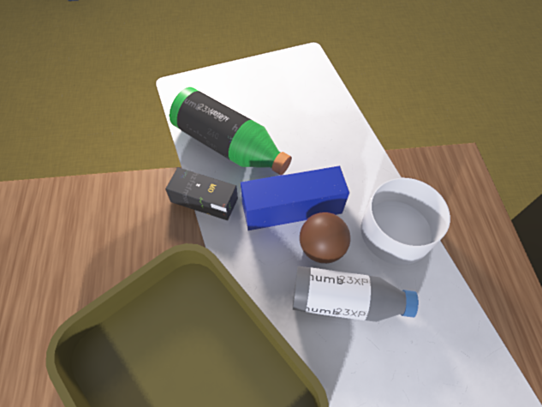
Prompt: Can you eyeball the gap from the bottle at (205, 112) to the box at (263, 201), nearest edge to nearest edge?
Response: 19mm.

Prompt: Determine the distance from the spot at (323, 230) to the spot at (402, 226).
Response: 136mm.

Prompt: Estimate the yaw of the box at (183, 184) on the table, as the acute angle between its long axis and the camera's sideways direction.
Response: 19 degrees.

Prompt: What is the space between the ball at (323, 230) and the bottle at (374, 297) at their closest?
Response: 10mm.

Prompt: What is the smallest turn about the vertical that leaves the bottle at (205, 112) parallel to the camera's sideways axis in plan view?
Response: 35 degrees.

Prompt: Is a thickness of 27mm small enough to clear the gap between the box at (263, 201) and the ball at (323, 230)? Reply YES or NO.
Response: NO.

